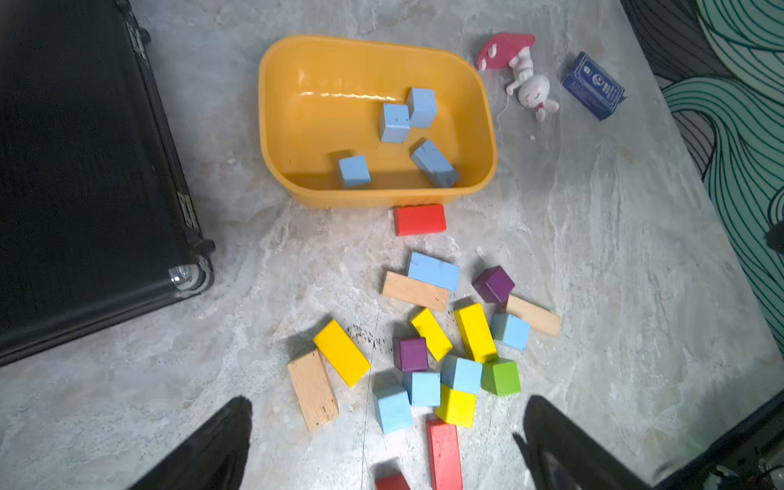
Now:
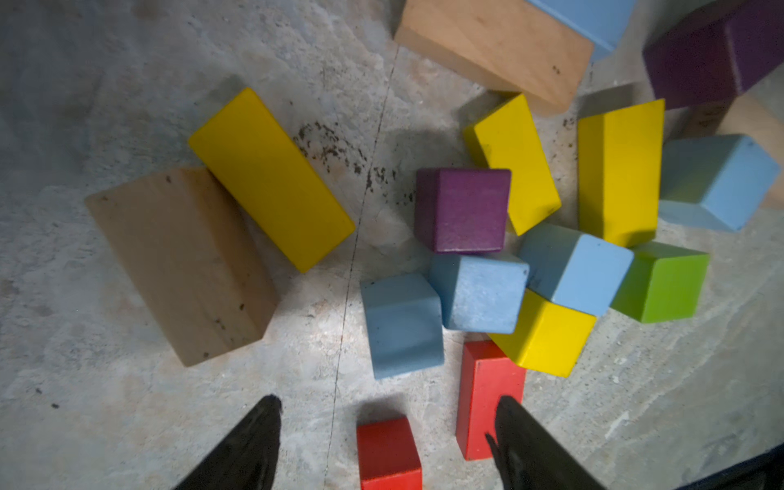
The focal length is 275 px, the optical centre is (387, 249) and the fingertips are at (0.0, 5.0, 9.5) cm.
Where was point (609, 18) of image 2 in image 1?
[451, 281]
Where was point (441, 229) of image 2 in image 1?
[403, 362]
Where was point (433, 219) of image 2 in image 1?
[400, 358]
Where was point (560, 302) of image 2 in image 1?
[457, 388]
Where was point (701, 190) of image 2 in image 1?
[501, 336]
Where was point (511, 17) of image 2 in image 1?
[417, 286]
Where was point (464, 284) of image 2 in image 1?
[415, 384]
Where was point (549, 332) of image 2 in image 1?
[456, 404]
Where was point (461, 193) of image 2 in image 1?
[408, 348]
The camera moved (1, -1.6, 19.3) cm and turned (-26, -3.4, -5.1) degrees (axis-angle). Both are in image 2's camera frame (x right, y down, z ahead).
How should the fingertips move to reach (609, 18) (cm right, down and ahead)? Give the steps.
Match in image 1: (451, 281)
Lens distortion: small, but non-square pixels can throw off triangulation
Depth by eye ≈ 10.6 cm
Right of the camera ≈ 8.6 cm
Down from the camera ≈ -8.4 cm
Offset = (right, down, depth) − fingertips = (8.6, -8.4, 10.6) − (0.0, 5.0, 9.5) = (8.6, -13.4, 1.1) cm
Between the fingers? no
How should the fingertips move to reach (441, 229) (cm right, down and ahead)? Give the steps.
Match in image 1: (403, 362)
Lens distortion: small, but non-square pixels can throw off triangulation
Depth by eye ≈ 10.1 cm
Right of the camera = (x − centre x) × depth / focal length = (441 − 387) × 10.1 / 275 = 2.0 cm
Down from the camera = (y − centre y) × depth / focal length = (229 − 249) × 10.1 / 275 = -0.7 cm
Offset = (right, down, depth) − fingertips = (2.0, -0.7, 10.1) − (0.0, 5.0, 9.5) = (2.0, -5.7, 0.6) cm
Between the fingers? no
